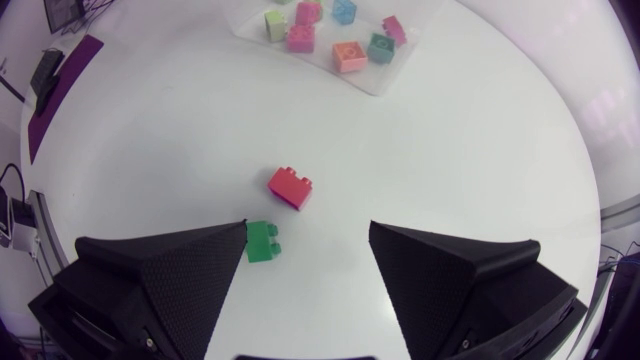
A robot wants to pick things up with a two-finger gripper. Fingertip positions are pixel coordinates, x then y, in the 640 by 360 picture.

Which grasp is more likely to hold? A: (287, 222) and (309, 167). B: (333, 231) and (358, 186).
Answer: A

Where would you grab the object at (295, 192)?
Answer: [[277, 212], [307, 170]]

